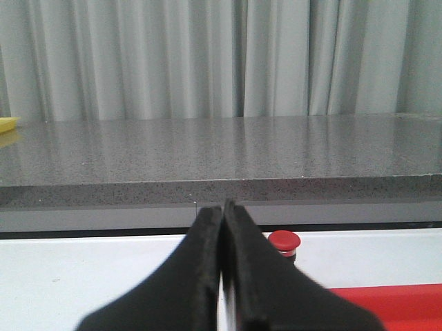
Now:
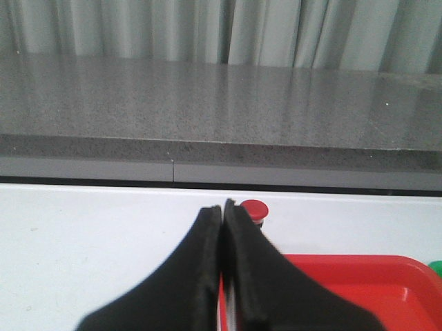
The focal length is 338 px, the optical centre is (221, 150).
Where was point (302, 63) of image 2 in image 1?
[317, 111]
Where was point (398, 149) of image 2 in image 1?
[430, 174]
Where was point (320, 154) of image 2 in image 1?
[348, 186]
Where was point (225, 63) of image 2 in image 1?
[241, 116]
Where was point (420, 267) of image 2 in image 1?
out of view
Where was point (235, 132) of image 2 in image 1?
[256, 170]
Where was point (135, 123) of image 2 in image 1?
[157, 169]
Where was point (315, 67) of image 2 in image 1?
[330, 114]
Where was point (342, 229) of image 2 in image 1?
[384, 264]
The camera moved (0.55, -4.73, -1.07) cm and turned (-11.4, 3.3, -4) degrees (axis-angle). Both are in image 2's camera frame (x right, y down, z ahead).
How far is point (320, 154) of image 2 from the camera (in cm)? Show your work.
In image 1: (348, 186)
Lens distortion: small
With the camera's turn undone = (348, 186) rotated by (11.4, -3.3, 4) degrees = (325, 126)
Parallax in y = 126 - 154 = -28 px
Pixels from centre = 126 - 150 = -24 px
Depth = (focal length * move down - pixels from centre * move ahead) / parallax = (338 * (-4.73) - (-24) * (-1.07)) / (-28) = (-1598.74 - 25.68) / (-28) = -1624.42 / (-28) = 58.0 cm
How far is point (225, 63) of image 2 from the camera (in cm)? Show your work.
In image 1: (241, 116)
Lens distortion: small
With the camera's turn undone = (241, 116) rotated by (11.4, -3.3, 4) degrees = (227, 47)
Parallax in y = 47 - 63 = -16 px
Pixels from centre = 47 - 150 = -103 px
Depth = (focal length * move down - pixels from centre * move ahead) / parallax = (338 * (-4.73) - (-103) * (-1.07)) / (-16) = (-1598.74 - 110.21) / (-16) = -1708.95 / (-16) = 106.8 cm
